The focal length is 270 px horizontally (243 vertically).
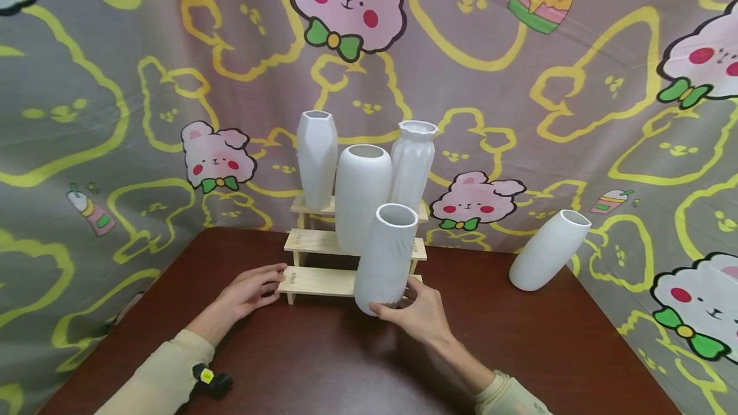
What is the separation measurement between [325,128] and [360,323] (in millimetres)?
425

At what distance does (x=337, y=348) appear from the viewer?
0.503m

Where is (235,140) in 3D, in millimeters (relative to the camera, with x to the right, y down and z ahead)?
(-289, -162, 588)

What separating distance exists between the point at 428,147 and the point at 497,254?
1.558ft

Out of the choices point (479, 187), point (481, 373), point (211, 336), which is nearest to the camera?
point (481, 373)

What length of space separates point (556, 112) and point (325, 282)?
562 mm

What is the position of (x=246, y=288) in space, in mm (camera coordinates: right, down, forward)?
(-219, 161, 486)

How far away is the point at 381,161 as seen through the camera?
1.410 ft

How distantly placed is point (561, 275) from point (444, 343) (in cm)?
50.5

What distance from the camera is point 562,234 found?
54.1cm

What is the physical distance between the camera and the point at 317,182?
0.530 metres

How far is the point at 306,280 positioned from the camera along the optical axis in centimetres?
56.4

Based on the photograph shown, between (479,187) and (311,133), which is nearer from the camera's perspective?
(311,133)

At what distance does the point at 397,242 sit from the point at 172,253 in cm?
55.1

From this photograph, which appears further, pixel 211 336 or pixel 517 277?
pixel 517 277

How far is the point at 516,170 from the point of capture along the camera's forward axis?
0.566m

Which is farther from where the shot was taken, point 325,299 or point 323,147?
point 325,299

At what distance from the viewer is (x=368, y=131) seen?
553 mm

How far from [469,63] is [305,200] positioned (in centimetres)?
40.5

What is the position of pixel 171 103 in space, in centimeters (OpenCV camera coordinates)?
(-37.1, -21.7, 51.0)

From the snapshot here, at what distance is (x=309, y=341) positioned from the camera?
51.1 centimetres

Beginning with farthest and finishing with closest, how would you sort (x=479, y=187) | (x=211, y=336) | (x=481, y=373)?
(x=479, y=187) → (x=211, y=336) → (x=481, y=373)

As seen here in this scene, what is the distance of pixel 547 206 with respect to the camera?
0.615 m
